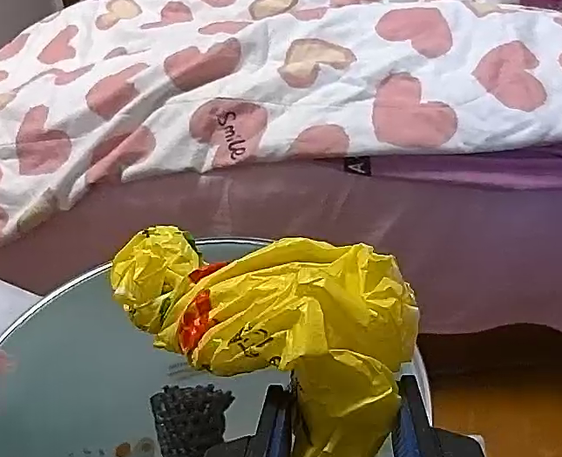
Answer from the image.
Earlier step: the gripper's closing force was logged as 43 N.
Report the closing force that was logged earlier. 43 N
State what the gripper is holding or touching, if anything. The gripper is holding a crumpled yellow plastic bag with red and green markings.
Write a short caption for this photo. A gripper holds a crumpled yellow plastic bag above a round glass-like surface, beside heart-patterned bedding.
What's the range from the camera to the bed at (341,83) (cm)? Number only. 69.9
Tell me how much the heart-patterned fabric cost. Can't tell from the photo.
